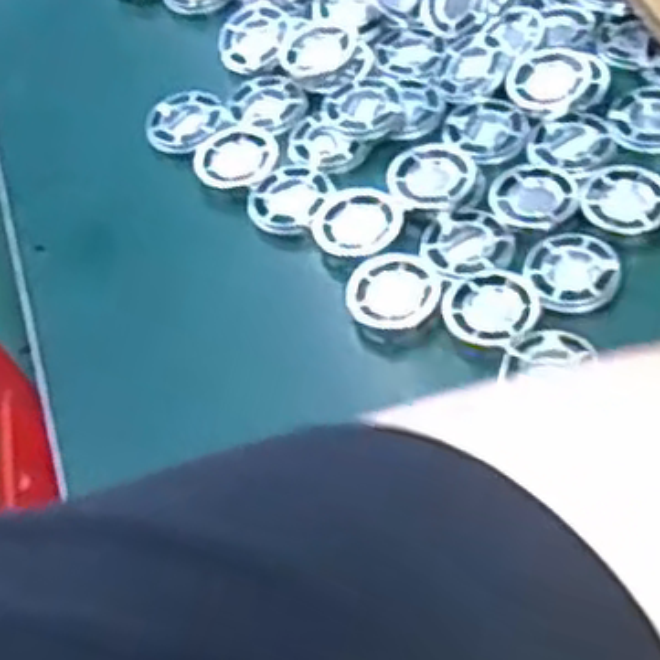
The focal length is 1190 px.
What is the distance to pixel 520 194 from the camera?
52.8 cm

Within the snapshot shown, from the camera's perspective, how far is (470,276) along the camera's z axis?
1.659ft

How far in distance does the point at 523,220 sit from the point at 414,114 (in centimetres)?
8.9

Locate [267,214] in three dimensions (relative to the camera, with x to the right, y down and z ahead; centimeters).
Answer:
(-2.9, -5.3, 55.2)

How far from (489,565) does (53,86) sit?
54.5cm

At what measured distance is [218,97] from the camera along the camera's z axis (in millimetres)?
608

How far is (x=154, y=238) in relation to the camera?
567 millimetres

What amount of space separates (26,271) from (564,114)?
0.864ft

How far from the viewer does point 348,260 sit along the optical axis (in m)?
0.531

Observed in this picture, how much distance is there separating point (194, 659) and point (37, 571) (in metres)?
0.028

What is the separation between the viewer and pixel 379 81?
0.586m

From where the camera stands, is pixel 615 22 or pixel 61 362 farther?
pixel 615 22

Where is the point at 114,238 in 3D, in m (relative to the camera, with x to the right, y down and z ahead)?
(-0.102, -0.044, 0.571)

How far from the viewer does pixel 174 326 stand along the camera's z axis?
531 mm

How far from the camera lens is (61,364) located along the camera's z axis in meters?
0.524

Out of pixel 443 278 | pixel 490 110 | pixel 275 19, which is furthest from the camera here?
pixel 275 19

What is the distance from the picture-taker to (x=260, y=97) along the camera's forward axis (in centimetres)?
60.1

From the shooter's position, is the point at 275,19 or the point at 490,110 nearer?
the point at 490,110

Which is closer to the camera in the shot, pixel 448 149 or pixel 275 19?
pixel 448 149

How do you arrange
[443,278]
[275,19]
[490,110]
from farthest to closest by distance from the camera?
[275,19]
[490,110]
[443,278]

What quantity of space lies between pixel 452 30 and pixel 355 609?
491 mm

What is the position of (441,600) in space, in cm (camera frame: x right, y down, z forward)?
(1.5, 3.7, 16.3)

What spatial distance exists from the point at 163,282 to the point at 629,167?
0.218 metres
